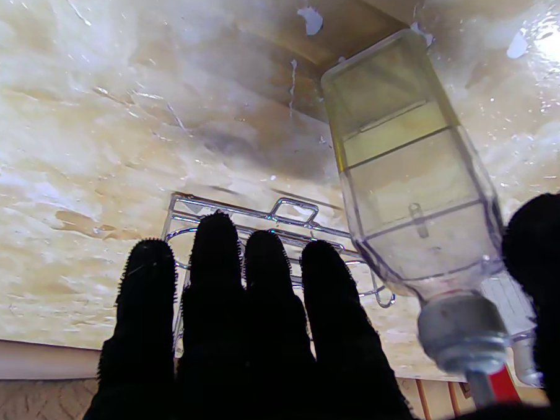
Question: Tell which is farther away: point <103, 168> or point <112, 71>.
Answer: Point <103, 168>

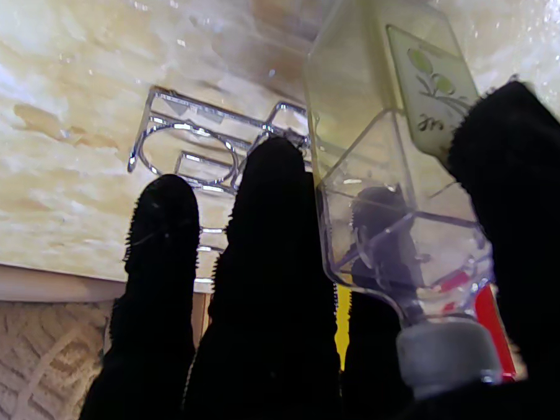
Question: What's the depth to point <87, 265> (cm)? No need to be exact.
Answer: 43 cm

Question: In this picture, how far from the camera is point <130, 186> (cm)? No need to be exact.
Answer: 28 cm

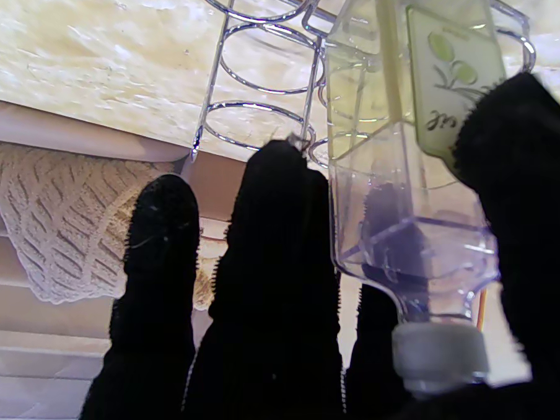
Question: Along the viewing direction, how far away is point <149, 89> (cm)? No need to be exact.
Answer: 32 cm

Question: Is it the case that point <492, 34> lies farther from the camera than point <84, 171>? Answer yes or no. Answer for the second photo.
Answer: No

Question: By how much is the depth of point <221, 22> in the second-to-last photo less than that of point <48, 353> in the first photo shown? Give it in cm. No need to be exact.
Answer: 29 cm

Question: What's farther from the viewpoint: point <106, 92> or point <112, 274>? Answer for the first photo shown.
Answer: Point <112, 274>

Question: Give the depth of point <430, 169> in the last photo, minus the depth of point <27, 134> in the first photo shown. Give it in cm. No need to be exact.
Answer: -11 cm

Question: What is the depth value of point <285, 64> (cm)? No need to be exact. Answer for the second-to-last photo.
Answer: 17 cm

